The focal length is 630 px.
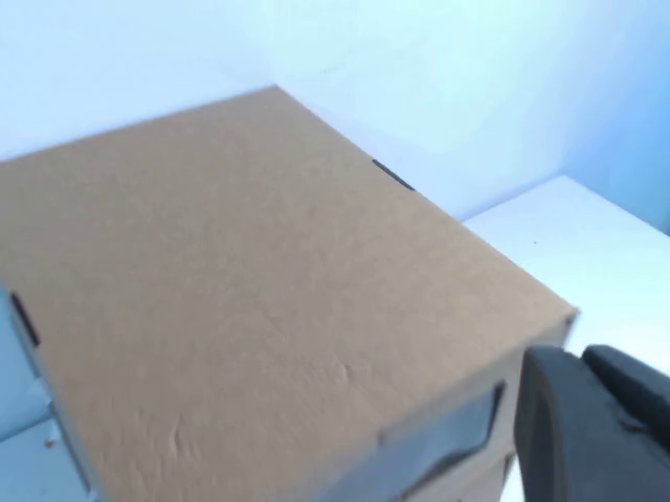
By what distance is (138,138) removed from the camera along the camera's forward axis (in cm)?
52.7

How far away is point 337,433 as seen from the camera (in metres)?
0.319

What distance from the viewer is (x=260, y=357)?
35.4 centimetres

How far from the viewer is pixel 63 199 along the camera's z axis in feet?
1.522

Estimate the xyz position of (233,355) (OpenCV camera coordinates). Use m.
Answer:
(-0.053, 0.054, 0.355)

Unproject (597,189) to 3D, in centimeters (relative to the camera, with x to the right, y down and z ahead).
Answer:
(44.5, -11.5, 105.9)

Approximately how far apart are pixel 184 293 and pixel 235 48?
0.264 m

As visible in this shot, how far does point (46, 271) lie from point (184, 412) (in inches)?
5.94

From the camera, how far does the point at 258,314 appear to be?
38.0cm

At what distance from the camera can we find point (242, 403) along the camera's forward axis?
331mm

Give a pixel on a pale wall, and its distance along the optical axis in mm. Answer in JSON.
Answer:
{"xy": [440, 85], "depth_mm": 720}

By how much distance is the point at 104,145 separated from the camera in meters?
0.518

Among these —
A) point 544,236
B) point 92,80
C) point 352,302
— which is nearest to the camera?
point 352,302

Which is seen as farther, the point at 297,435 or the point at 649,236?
the point at 649,236

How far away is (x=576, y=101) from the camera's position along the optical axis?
0.883 m

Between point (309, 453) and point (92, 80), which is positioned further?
point (92, 80)

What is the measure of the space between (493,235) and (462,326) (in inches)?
20.38

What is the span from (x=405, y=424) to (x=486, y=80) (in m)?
0.540
